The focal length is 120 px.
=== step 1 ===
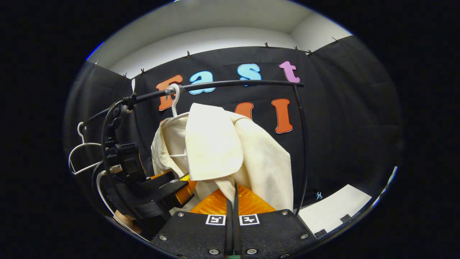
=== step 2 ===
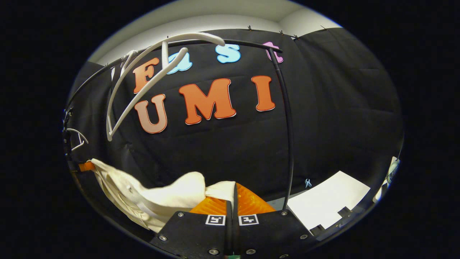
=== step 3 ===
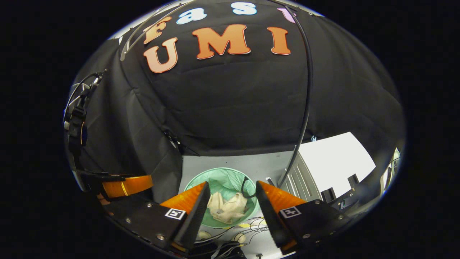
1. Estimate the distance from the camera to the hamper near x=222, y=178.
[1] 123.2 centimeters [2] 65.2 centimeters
[2]
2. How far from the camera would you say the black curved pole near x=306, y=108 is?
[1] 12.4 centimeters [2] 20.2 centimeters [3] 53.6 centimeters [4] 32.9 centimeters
[4]
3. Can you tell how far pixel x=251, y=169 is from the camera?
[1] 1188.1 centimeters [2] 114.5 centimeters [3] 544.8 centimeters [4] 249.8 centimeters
[2]
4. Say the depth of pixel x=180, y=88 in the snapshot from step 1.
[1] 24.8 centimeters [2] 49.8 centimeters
[1]
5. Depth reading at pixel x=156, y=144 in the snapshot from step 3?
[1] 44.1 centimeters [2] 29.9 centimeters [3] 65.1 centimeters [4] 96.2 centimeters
[4]
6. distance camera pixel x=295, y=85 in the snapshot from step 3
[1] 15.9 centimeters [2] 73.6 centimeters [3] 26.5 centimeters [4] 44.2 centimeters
[2]
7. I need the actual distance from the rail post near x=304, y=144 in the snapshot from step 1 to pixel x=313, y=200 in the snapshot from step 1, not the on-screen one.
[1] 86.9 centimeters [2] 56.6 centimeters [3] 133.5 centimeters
[3]
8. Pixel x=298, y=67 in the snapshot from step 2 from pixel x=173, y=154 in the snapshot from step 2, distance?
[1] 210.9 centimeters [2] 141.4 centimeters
[2]
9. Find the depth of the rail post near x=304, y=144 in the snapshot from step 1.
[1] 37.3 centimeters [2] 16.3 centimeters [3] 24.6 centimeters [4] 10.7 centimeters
[1]
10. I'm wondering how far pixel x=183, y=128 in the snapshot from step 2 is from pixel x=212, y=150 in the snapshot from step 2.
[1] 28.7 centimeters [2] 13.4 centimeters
[1]
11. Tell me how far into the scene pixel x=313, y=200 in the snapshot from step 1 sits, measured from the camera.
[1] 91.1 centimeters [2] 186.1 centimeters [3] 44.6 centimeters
[1]
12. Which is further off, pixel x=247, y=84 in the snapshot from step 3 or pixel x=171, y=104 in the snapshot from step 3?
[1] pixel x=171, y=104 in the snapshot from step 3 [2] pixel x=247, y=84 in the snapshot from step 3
[1]
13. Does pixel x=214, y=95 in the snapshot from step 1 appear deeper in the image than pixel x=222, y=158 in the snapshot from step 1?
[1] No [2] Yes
[2]
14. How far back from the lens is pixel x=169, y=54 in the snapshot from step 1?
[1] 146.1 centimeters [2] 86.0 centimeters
[2]
